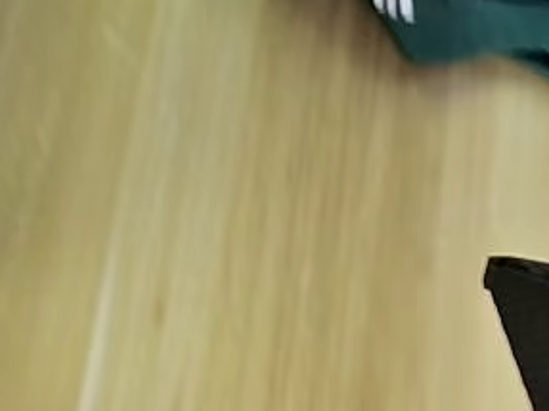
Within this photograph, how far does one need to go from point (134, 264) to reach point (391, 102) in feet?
0.330

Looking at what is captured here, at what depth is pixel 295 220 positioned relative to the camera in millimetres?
169

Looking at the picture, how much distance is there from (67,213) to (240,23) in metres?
0.073

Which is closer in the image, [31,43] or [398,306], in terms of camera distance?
[31,43]

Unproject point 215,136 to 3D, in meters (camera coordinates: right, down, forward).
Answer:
(-0.016, -0.018, 0.156)

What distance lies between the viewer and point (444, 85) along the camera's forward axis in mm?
207

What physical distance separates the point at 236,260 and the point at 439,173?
8.2 cm

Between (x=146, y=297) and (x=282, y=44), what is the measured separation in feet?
0.271

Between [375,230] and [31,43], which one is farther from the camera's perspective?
[375,230]

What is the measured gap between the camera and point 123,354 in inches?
5.20

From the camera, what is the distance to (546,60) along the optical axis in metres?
0.235

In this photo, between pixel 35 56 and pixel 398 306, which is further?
pixel 398 306

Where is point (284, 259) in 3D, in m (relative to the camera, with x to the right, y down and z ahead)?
(0.002, 0.015, 0.165)

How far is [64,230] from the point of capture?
12.7 centimetres

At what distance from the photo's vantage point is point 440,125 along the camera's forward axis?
0.205 meters

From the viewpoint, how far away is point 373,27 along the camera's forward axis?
19.2 cm

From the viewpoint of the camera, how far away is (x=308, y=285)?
0.169 metres

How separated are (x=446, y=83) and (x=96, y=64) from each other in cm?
12.0

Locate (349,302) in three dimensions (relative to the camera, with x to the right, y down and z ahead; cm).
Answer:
(2.1, 2.8, 17.6)

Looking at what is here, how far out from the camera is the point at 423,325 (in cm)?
19.1

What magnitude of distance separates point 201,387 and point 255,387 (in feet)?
0.053
